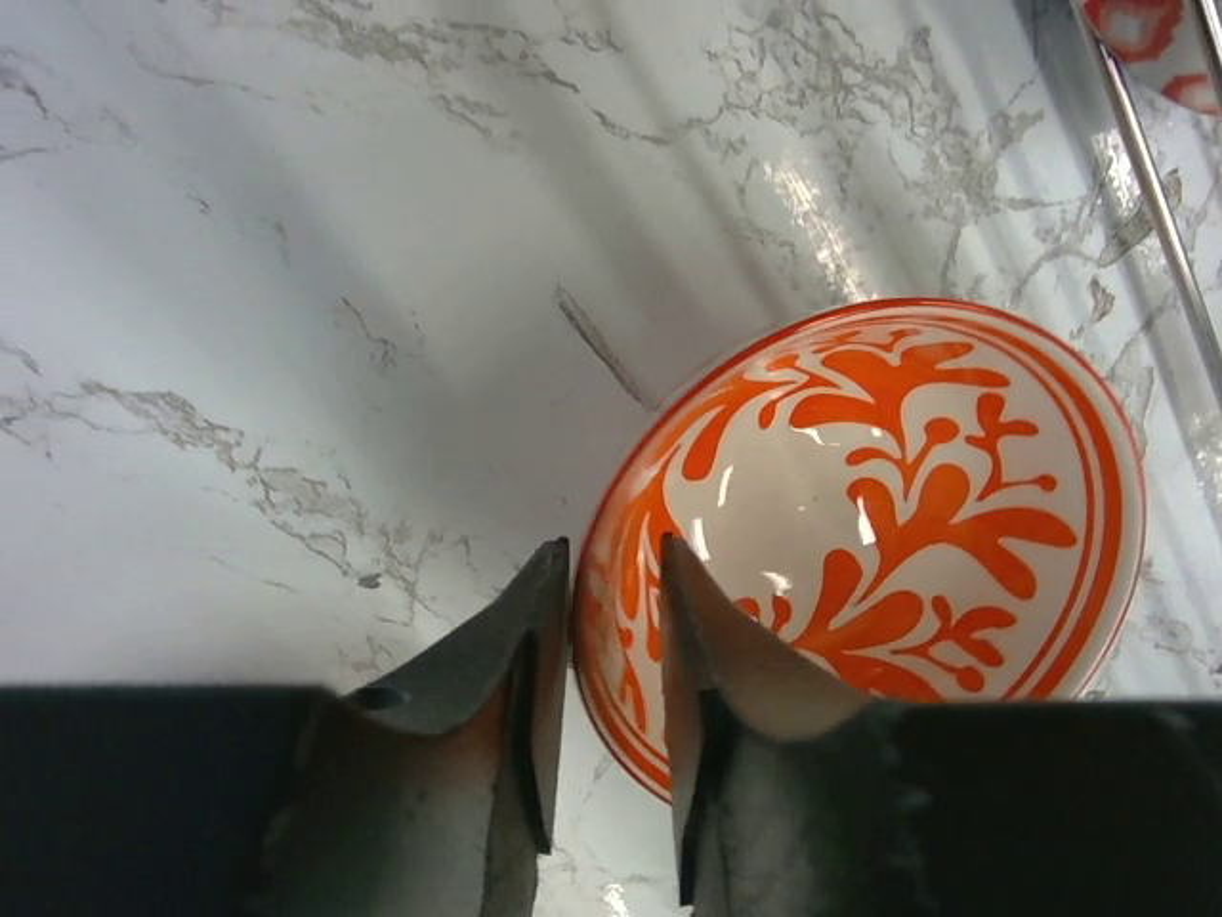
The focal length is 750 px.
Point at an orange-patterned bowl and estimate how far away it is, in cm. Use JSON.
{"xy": [905, 478], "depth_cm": 17.8}
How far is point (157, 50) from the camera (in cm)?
14.6
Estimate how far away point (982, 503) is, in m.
0.169
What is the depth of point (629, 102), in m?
0.160
